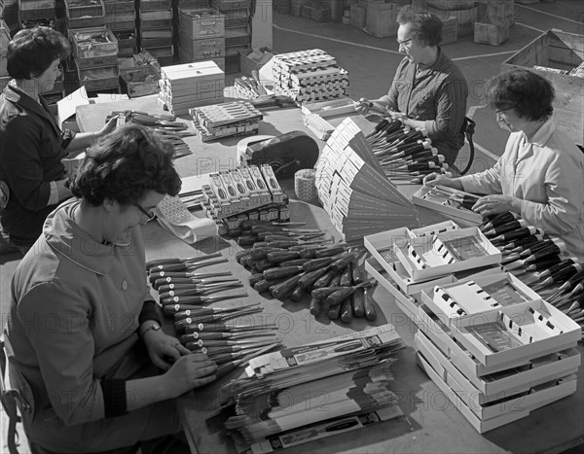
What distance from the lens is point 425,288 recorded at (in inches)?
129

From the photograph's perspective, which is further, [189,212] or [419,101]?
[419,101]

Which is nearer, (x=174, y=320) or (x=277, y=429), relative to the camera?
(x=277, y=429)

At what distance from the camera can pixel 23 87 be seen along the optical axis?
182 inches

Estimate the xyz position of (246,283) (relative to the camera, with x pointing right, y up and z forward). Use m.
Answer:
(-0.23, -0.29, 3.73)

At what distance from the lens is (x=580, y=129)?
7.15 m

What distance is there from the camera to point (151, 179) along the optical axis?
9.27ft

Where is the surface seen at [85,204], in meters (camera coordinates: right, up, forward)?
(-0.82, 0.09, 2.89)

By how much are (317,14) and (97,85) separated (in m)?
5.44

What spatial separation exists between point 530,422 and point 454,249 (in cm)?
97

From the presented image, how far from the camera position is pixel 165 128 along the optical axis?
545 centimetres

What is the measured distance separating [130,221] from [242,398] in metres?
0.83

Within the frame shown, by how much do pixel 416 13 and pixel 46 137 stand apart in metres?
2.90

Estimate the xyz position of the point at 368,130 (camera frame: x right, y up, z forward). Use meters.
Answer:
(0.58, 0.73, 5.49)

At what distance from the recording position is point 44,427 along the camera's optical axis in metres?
2.91

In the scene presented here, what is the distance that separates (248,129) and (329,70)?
3.31ft

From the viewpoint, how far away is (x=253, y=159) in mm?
4660

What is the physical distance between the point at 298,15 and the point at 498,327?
1113cm

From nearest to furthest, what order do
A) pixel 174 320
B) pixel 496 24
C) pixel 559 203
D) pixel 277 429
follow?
pixel 277 429
pixel 174 320
pixel 559 203
pixel 496 24

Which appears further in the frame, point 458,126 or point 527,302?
point 458,126

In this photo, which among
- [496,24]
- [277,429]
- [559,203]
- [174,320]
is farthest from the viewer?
[496,24]

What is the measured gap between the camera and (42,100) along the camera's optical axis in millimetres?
4883

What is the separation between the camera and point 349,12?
12.5 m
